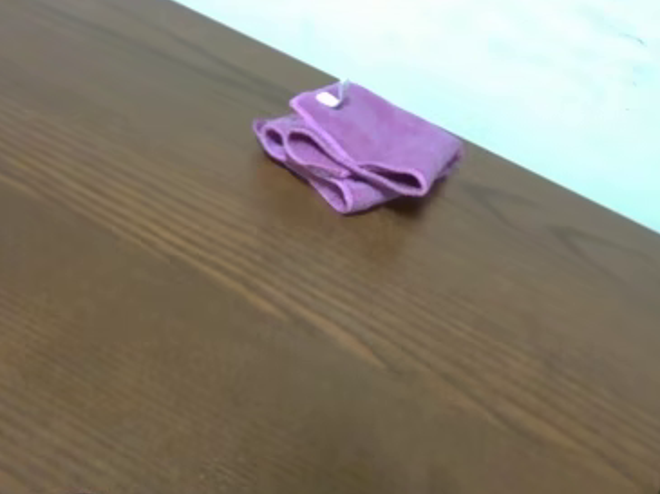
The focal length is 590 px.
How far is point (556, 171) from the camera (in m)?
0.609
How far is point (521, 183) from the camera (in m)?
0.567
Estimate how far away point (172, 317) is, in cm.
30.5
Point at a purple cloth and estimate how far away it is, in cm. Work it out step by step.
Location: (369, 154)
Edges: (287, 116), (428, 190)
Apparent size = sqrt((428 - 287)**2 + (190 - 116)**2) = 159 px
Real size ~ 11.7 cm
Distance = focal length * real size / apparent size = 590 * 11.7 / 159 = 43.4 cm
